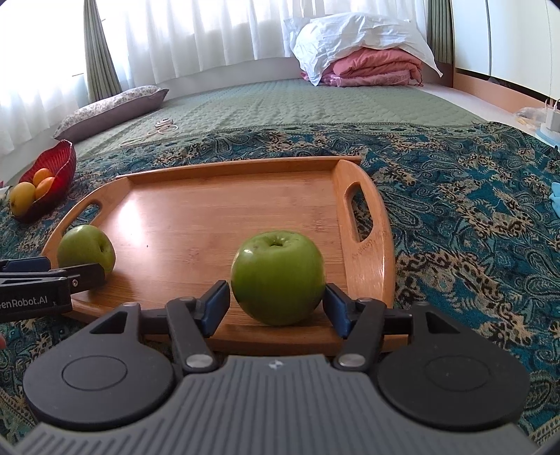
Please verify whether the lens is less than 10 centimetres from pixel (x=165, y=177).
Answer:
Nope.
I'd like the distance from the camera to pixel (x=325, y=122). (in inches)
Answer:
21.4 inches.
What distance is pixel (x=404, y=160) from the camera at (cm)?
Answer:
36.6 centimetres.
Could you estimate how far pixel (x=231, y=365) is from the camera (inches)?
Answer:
2.2 inches.
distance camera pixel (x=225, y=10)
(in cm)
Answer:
114.6 centimetres.
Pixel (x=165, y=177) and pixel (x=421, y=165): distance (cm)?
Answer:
38.2 centimetres.
